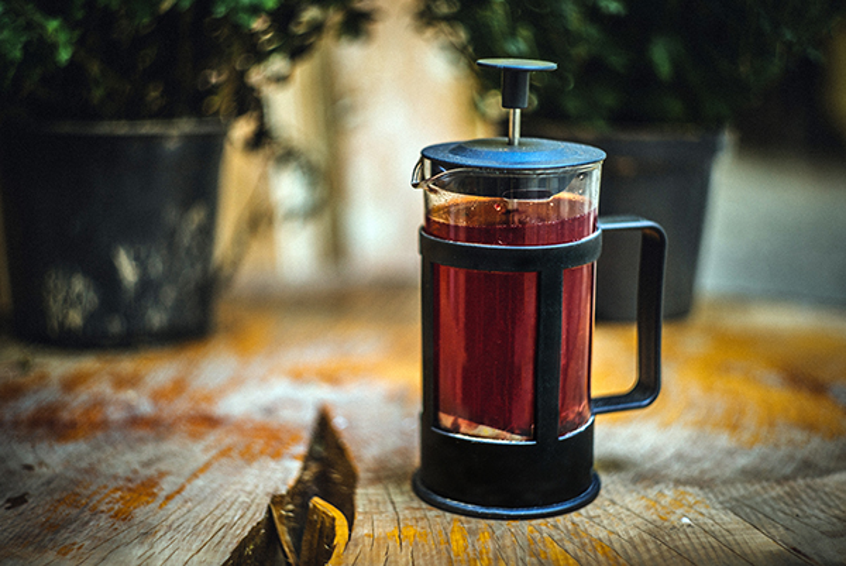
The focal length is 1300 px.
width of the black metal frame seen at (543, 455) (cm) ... 10.1
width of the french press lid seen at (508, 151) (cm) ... 8.0
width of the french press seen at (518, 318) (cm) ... 10.0
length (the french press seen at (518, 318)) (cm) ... 19.6
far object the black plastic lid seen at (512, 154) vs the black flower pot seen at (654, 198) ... black flower pot
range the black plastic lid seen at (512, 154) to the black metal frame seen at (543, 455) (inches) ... 5.2
